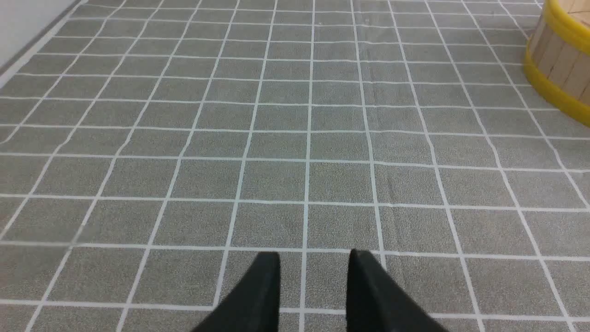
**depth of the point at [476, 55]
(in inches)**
About 17.9 inches.

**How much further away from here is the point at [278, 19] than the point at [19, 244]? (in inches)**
About 10.0 inches.

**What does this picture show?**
A grey surface marked with a grid of pale lines, with two dark gripper fingers at the bottom edge and part of a round tan and yellow object at the upper right.

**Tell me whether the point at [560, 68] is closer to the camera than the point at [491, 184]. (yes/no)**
No.

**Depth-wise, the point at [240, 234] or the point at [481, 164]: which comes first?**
The point at [240, 234].

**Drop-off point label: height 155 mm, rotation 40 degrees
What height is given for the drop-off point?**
The height given is 155 mm.

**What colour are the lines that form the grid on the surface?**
Off-white

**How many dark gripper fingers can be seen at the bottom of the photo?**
There are two gripper fingers.

